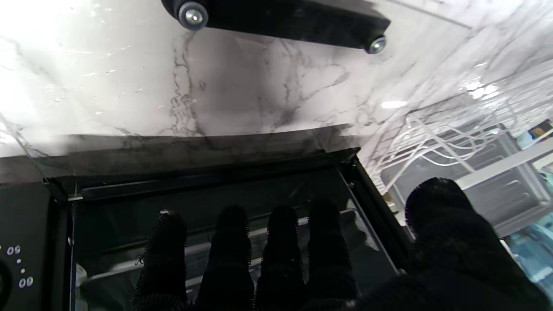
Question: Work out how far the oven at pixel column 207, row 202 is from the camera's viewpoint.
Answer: 7.8 inches

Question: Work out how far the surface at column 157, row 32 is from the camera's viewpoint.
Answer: 4.6 inches

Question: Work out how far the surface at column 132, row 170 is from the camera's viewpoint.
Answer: 7.9 inches

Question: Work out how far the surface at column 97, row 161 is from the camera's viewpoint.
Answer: 7.0 inches

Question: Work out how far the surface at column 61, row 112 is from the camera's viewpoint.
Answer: 5.3 inches

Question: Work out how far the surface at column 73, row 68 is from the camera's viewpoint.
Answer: 4.6 inches

